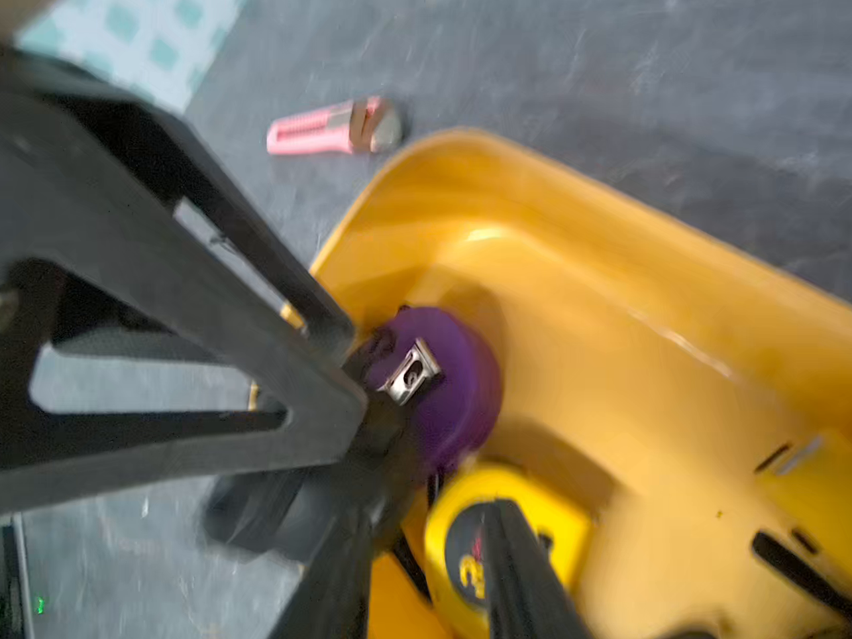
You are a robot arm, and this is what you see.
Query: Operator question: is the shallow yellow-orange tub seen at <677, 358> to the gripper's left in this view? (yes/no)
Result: No.
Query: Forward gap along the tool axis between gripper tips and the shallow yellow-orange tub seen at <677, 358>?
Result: 8.5 centimetres.
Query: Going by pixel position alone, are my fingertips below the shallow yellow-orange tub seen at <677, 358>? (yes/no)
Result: Yes.
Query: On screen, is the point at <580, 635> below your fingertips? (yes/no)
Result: Yes.
